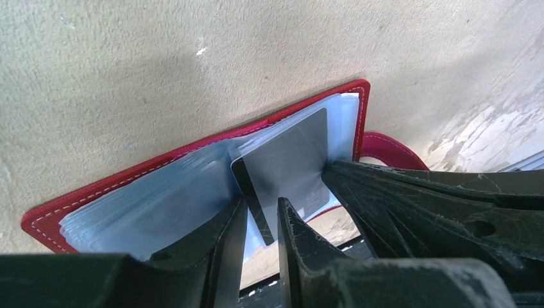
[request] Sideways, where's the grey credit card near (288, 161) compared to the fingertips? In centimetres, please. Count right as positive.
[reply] +1.5
